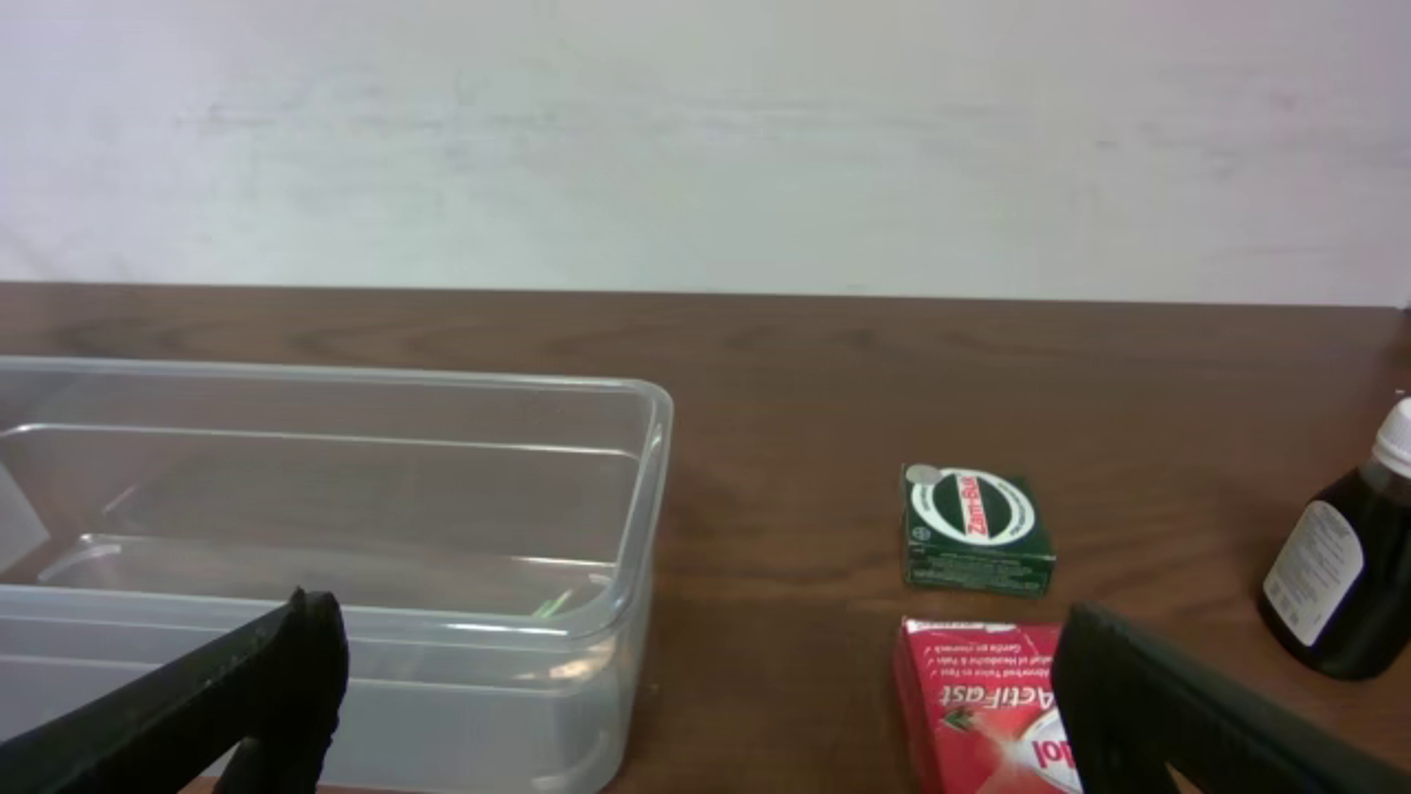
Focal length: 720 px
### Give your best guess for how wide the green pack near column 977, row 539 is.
Just about 6.3 cm.

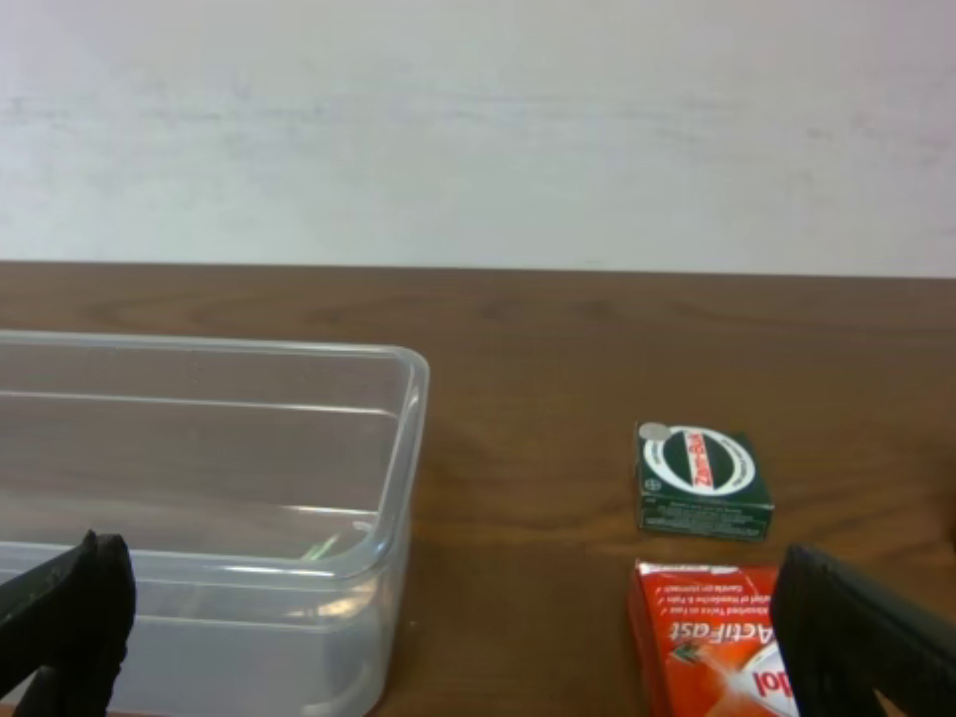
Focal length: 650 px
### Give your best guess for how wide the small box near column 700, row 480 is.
Just about 6.2 cm.

